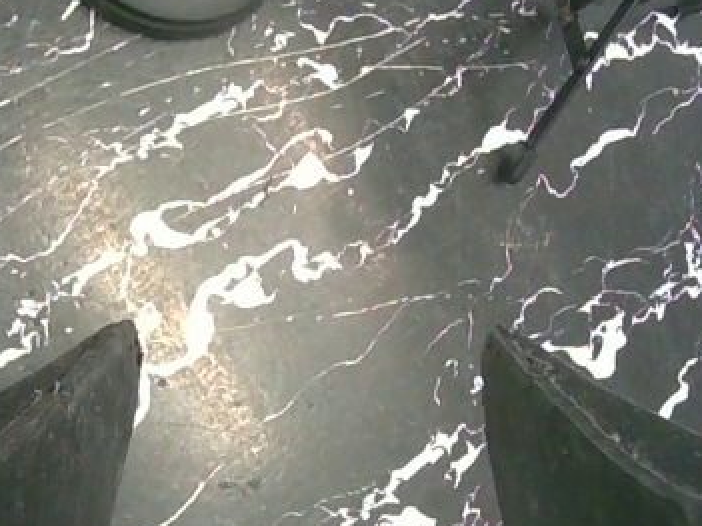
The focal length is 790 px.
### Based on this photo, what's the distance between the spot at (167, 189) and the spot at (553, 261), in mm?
They're about 204 millimetres apart.

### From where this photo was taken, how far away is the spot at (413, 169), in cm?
Close to 38.5 centimetres.

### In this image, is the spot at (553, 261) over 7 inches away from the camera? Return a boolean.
true

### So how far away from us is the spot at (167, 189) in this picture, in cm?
It's 33.4 centimetres away.

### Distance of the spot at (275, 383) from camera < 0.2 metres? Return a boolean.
false

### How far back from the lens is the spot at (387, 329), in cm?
37.4 centimetres.

